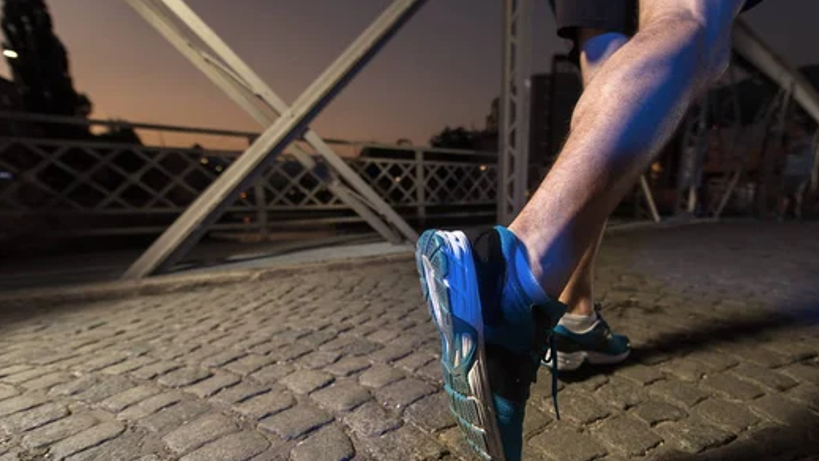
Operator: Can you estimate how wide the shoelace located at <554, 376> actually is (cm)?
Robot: 0.6 cm
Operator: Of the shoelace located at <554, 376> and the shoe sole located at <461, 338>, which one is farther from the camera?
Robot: the shoelace
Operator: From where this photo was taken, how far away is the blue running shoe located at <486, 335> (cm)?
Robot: 52.7 cm
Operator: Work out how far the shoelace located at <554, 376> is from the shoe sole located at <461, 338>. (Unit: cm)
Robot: 18.6 cm
